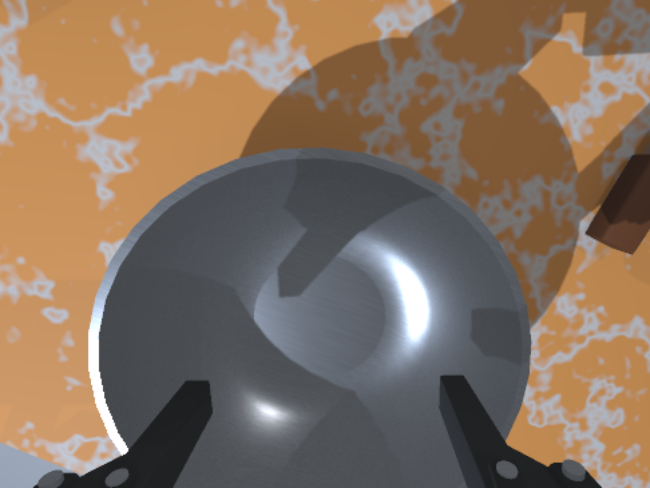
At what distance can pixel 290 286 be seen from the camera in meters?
0.160

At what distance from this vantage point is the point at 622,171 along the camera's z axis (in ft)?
0.485

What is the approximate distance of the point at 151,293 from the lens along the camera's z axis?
0.446 feet

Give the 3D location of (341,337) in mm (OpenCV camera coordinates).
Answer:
(8, 41, 165)

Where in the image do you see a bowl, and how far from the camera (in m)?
(310, 341), 0.165 m

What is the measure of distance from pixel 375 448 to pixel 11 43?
8.26 inches

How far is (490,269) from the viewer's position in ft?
0.397

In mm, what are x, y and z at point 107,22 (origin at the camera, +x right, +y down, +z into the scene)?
(-79, -81, 142)

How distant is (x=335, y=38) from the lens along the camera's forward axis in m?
0.141

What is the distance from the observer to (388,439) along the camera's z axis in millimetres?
158

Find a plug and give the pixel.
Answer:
(643, 189)

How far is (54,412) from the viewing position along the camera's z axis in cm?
18.0

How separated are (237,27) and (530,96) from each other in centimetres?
11.7

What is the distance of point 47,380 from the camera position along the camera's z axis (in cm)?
17.6

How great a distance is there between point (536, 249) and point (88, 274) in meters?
0.191
